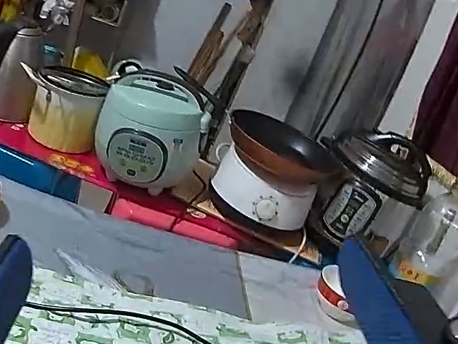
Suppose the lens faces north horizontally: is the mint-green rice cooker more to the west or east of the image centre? west
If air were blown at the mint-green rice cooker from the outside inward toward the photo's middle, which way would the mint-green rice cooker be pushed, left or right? right
